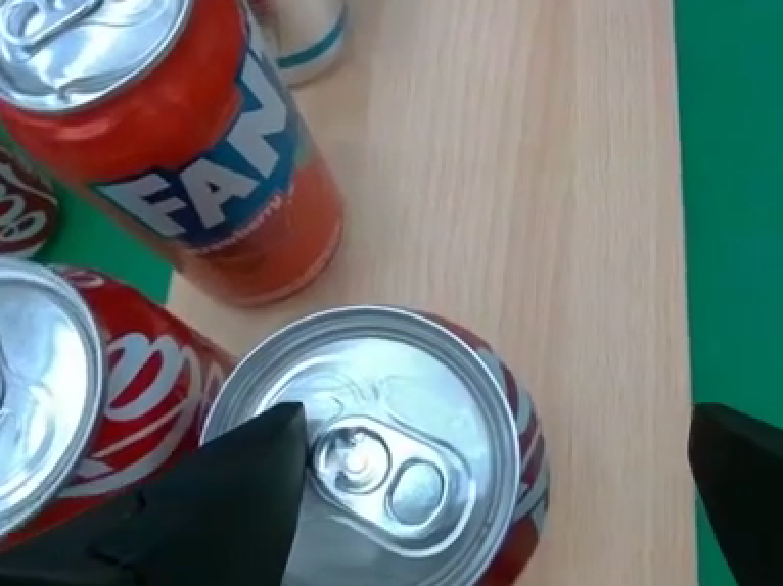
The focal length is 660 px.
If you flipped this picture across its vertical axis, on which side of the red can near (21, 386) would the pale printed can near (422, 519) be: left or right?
left
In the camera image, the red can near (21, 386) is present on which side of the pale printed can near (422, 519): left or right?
left
